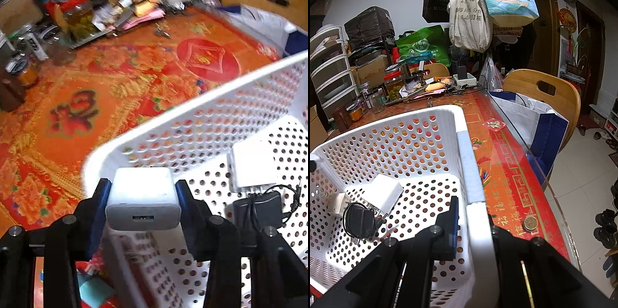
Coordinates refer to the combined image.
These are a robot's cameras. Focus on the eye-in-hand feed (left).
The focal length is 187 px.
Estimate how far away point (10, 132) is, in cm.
40.4
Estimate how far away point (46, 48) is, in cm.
50.2
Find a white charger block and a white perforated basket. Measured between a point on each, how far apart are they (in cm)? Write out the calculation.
White charger block: pixel (143, 198), depth ≈ 9.6 cm
White perforated basket: pixel (208, 102), depth ≈ 15.2 cm
Difference in the image plane ≈ 8.4 cm
Depth difference = 15.2 - 9.6 = 5.6 cm
Total distance = √(difference in the image plane² + depth difference²) = √(8.4² + 5.6²) = 10.1 cm
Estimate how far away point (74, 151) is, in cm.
32.0
